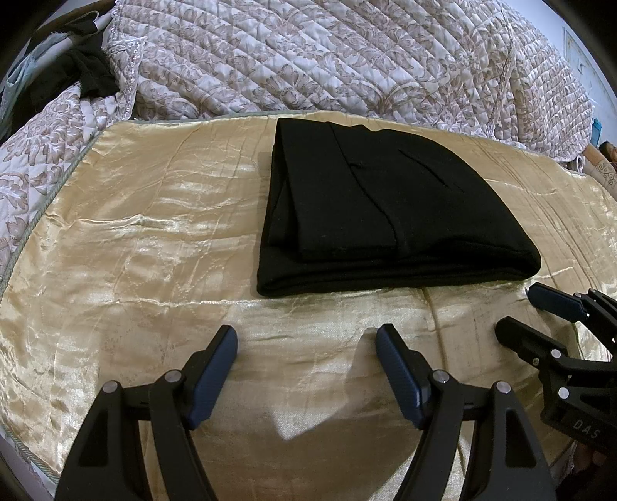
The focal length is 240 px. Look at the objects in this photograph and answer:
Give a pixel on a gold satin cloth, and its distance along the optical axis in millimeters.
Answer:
[135, 239], 156 millimeters

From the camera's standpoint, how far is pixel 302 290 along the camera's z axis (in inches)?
4.93

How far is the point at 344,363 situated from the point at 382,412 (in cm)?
3.0

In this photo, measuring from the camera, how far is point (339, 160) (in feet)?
0.542

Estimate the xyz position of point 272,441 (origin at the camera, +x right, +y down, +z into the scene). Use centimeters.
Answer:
(-1.4, 7.7, 8.0)

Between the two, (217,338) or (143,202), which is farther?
(143,202)

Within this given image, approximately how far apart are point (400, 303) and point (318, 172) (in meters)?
0.100

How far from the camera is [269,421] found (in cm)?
8.6

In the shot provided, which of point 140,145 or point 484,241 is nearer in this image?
point 484,241

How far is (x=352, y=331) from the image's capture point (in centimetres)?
11.4

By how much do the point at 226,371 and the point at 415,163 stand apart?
19.1cm

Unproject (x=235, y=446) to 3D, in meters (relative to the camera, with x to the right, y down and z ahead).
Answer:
(-0.030, 0.081, 0.078)

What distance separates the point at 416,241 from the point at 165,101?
0.444 meters

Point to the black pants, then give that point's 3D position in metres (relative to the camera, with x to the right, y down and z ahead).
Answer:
(385, 215), at (0.044, -0.026, 0.123)

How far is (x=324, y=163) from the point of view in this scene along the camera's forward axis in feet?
0.528

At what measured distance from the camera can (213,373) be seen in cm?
8.0

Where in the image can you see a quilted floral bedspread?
(328, 58)

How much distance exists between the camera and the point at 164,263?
0.482 feet

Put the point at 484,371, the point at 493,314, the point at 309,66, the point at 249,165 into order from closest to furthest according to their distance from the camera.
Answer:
the point at 484,371
the point at 493,314
the point at 249,165
the point at 309,66

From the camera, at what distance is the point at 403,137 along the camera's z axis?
0.203 meters
